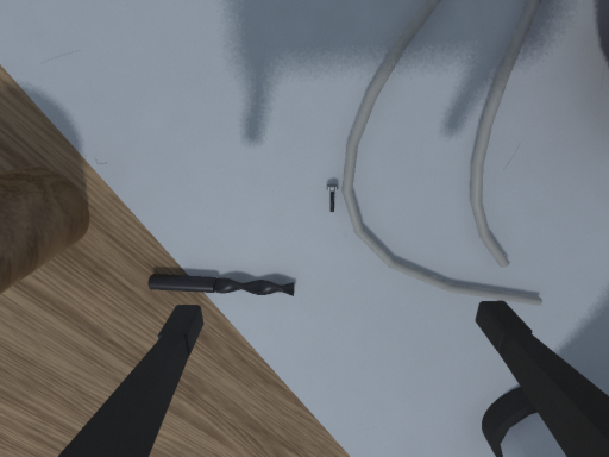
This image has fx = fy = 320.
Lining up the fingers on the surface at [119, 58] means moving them 11.1 cm left and 9.0 cm up.
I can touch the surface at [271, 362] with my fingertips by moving 4.0 cm left, 12.5 cm down and 9.6 cm forward.
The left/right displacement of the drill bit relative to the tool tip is 7.4 cm left.
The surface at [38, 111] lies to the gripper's left.
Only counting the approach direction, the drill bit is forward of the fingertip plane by 8.7 cm.
